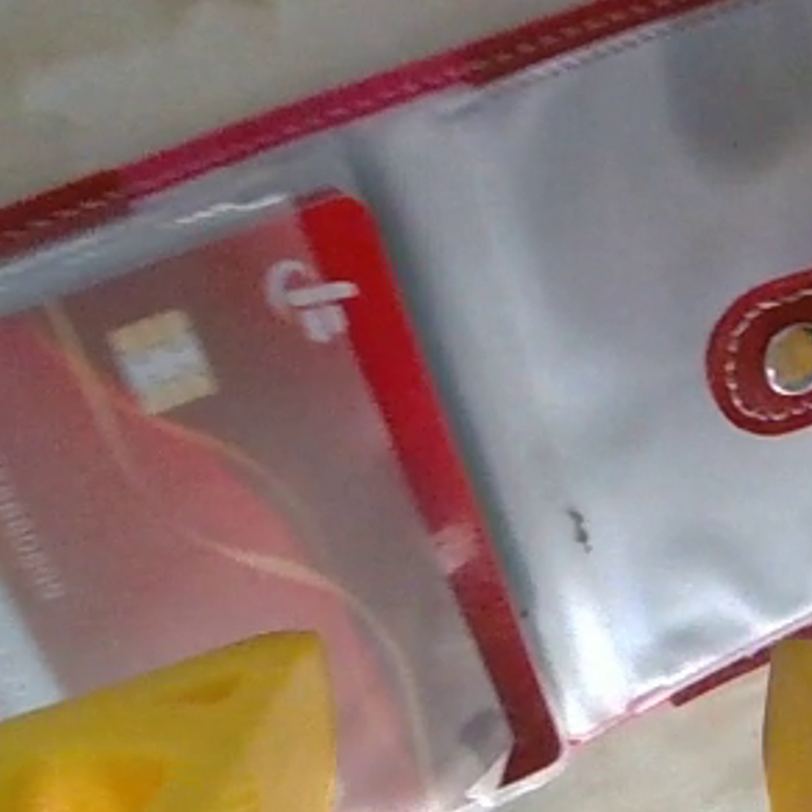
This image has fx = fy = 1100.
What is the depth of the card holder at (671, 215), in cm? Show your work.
Actual size ≈ 9.8 cm
Edges: (250, 121), (489, 806)
Size in the image = sqrt((489 - 250)^2 + (806 - 121)^2) = 725 px
Depth = focal length * actual size / size in the image = 1100 * 9.8 / 725 = 14.9 cm
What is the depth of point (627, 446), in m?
0.152
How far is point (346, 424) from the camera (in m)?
0.132
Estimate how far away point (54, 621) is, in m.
0.131
